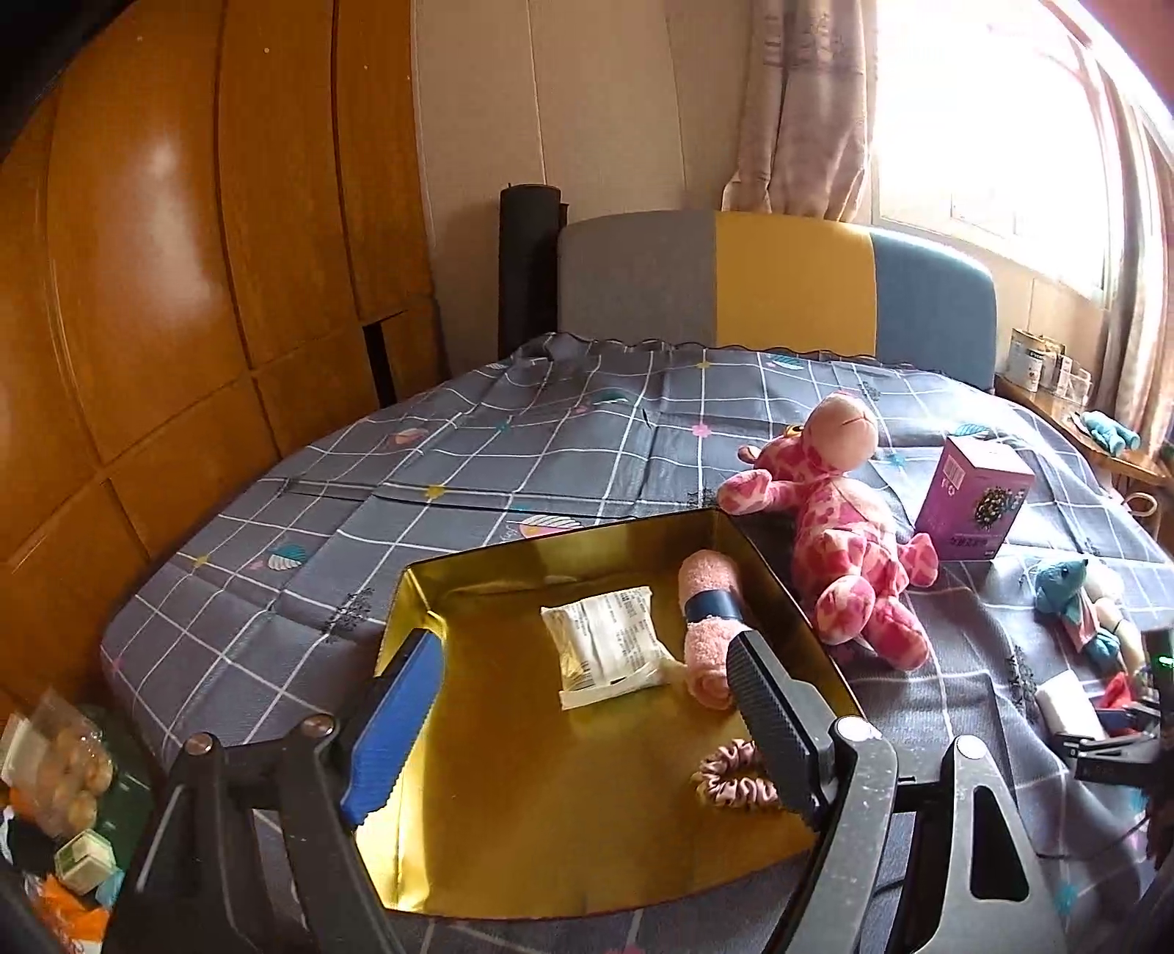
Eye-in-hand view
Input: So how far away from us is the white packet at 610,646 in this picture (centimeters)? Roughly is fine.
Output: 29 centimeters, roughly.
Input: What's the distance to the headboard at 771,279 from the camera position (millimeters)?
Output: 840 millimeters, roughly.
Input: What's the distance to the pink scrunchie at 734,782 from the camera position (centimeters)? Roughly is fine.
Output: Maybe 21 centimeters.
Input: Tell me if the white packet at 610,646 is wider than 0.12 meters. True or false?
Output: False.
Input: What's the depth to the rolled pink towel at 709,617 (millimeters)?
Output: It's roughly 288 millimeters from the lens.
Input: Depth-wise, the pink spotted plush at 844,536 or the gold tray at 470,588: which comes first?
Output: The pink spotted plush.
